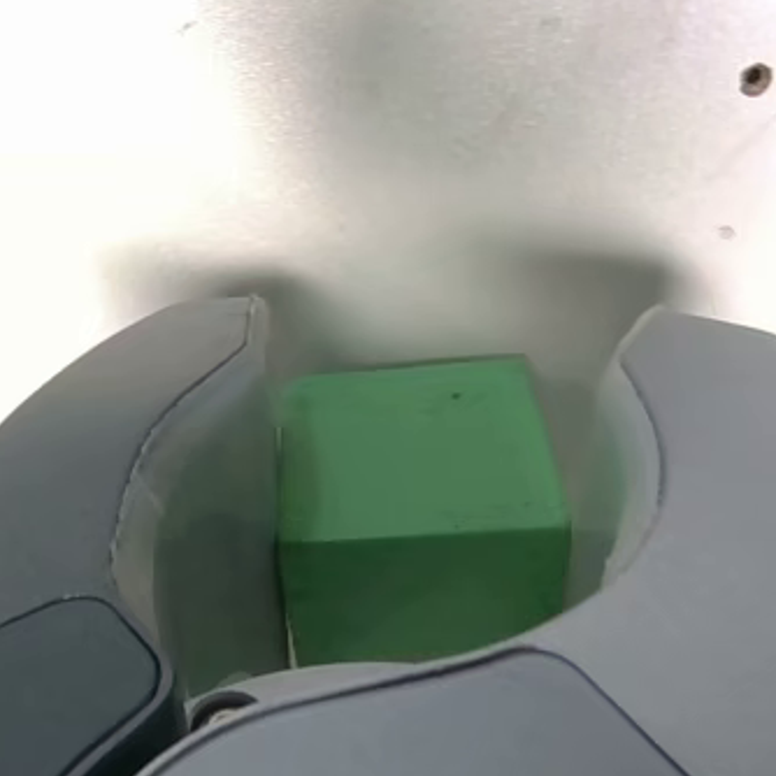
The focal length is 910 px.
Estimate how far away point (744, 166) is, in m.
0.135
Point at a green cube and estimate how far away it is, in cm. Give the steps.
Location: (417, 507)
Endpoints: (281, 522), (563, 499)
Apparent size = sqrt((563 - 281)^2 + (522 - 499)^2) = 283 px
True size ≈ 3.8 cm
Distance from the camera = focal length * true size / apparent size = 910 * 3.8 / 283 = 12.2 cm
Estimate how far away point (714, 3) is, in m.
0.125
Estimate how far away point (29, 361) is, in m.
0.163
